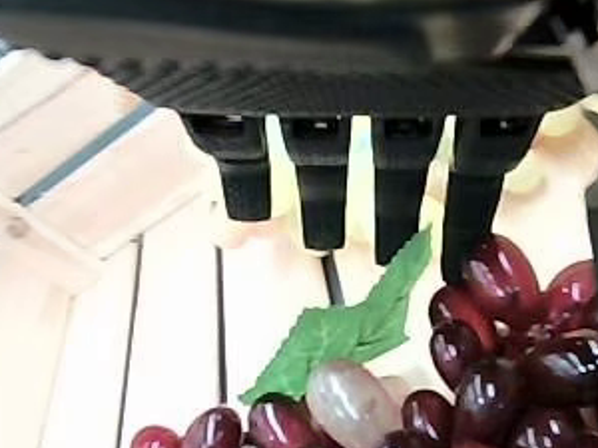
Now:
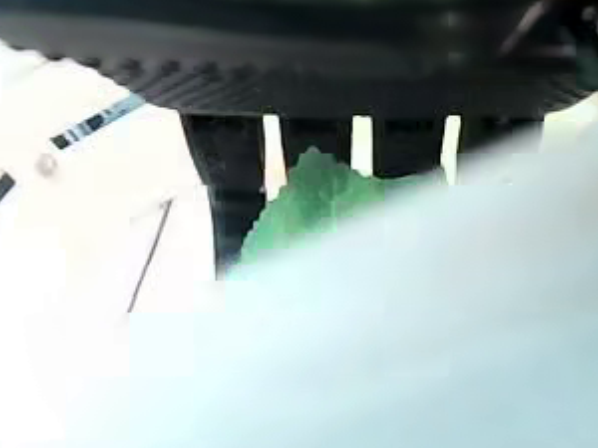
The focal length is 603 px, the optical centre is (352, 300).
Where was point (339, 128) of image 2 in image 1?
on the gripper
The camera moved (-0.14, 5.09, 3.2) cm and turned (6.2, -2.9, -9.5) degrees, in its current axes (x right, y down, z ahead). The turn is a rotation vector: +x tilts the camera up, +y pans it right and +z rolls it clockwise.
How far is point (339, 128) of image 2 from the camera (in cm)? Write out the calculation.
Same point in image 1: it moves with the camera, so can't triangulate
Depth by eye ≈ 10.5 cm
